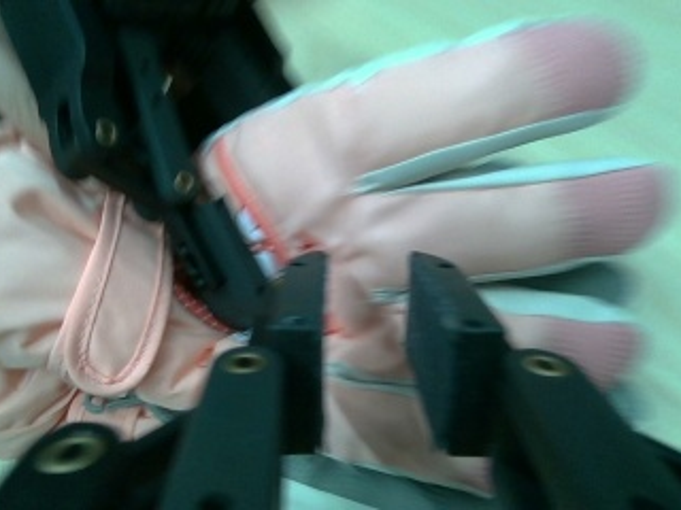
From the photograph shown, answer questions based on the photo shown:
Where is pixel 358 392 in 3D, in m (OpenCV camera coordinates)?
(0.005, 0.039, 0.132)

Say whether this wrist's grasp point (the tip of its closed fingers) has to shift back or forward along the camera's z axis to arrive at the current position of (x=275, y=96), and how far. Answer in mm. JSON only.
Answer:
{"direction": "forward", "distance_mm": 47}

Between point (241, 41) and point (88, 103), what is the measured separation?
8.3 centimetres

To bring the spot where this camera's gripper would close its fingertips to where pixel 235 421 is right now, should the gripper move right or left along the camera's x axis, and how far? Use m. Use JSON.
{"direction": "left", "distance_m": 0.017}

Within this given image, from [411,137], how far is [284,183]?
39 mm

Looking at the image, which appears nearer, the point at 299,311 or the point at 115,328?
the point at 299,311

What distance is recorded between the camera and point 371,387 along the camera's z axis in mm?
131

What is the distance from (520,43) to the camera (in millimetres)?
105

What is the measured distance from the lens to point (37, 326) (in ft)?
0.45

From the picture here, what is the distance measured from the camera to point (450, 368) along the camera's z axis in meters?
0.08

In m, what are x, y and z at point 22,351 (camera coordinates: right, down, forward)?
(-0.098, 0.030, 0.137)

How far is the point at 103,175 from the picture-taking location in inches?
3.93

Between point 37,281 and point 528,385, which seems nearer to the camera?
point 528,385

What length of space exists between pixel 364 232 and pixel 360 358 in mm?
36

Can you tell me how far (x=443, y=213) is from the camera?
0.395 feet

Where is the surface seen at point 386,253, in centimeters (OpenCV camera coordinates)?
(1.2, 0.0, 12.7)

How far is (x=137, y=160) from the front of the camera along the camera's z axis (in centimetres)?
10.0

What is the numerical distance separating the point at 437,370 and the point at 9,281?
0.13 meters

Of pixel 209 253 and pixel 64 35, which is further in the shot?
pixel 209 253

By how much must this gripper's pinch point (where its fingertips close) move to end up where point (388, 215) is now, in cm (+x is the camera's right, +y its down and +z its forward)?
(0.9, -1.9, 1.2)

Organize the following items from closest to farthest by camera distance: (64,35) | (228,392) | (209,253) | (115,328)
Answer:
(228,392) → (64,35) → (209,253) → (115,328)

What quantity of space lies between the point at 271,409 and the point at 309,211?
78 mm

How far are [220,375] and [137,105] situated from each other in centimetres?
6.8

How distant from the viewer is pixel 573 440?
57 millimetres

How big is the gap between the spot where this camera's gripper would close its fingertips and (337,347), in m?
0.03

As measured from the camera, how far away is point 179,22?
0.425ft

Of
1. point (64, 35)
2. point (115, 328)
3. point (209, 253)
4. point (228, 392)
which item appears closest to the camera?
point (228, 392)
